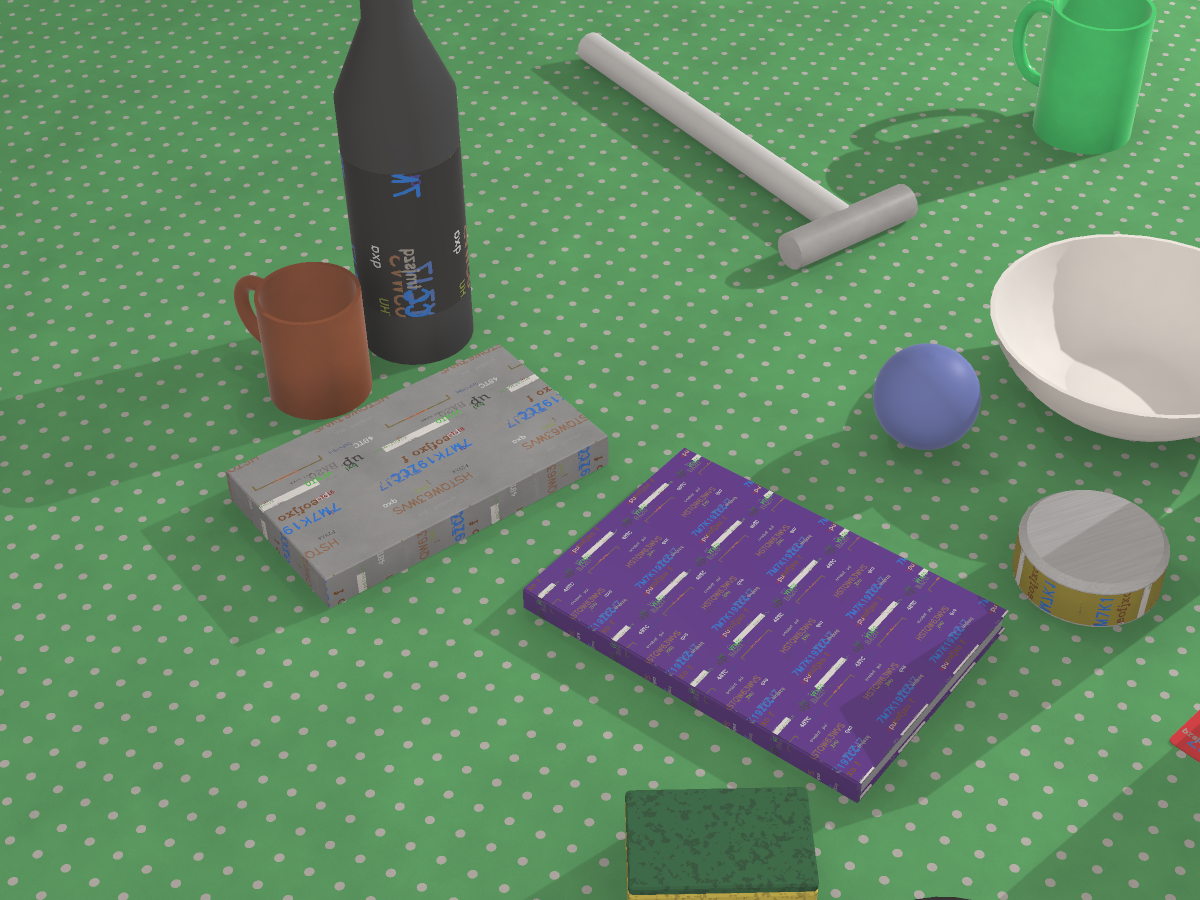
greater camera distance (the sponge seen at <720, 844>, the hammer seen at <758, 163>)	The hammer.
the box seen at <415, 472> camera distance	109.2 cm.
camera depth of the ball seen at <927, 396>	109.4 cm.
measured depth of the spot at <308, 246>	131.5 cm.
the spot at <314, 374> vs the spot at <543, 714> nearer	The spot at <543, 714>.
camera-to-spot at <848, 570> distance	103.8 cm.
camera range to the spot at <342, 293>	117.4 cm.
